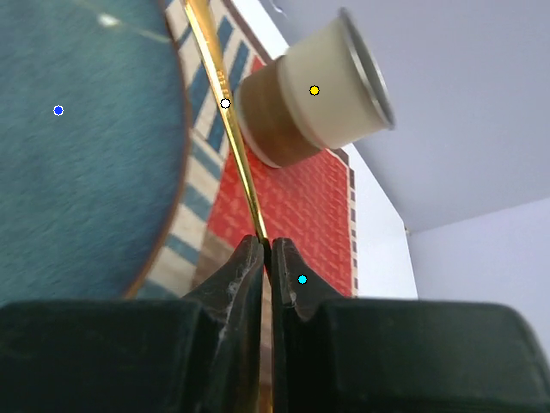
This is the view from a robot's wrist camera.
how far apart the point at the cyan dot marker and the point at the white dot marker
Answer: around 0.060 metres
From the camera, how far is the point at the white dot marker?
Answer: around 0.109 metres
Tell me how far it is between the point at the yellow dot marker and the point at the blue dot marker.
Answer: around 0.127 metres
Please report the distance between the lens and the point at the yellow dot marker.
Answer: around 0.186 metres
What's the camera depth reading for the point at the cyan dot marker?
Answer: around 0.095 metres
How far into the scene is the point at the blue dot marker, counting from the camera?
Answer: around 0.103 metres
